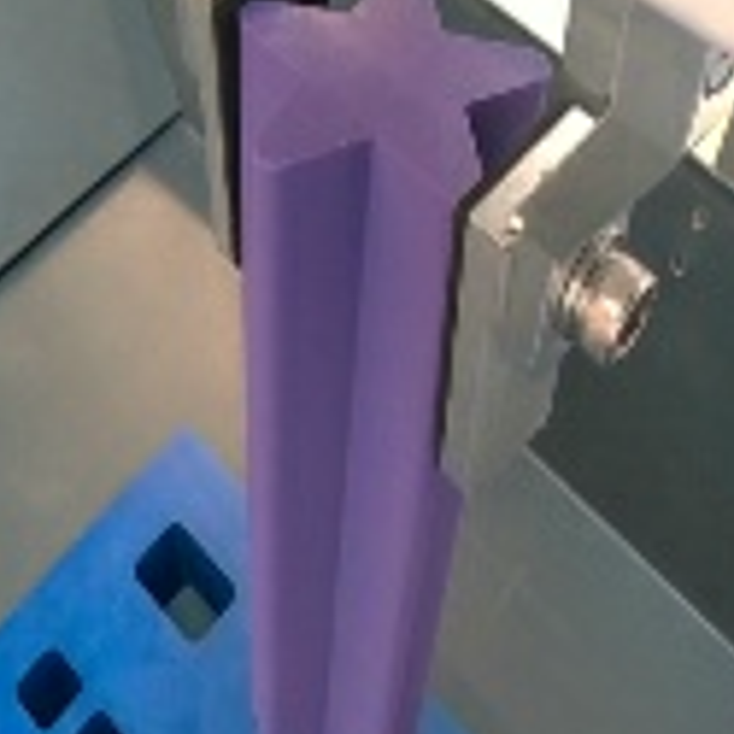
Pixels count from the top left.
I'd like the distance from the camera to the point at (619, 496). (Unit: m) 0.48 meters, roughly.
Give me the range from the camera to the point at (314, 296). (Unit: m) 0.13 meters.
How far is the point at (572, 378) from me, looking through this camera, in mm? About 479 millimeters from the camera.
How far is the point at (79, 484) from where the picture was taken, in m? Around 0.49 meters.
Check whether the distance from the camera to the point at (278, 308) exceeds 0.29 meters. No
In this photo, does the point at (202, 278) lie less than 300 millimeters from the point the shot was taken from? No
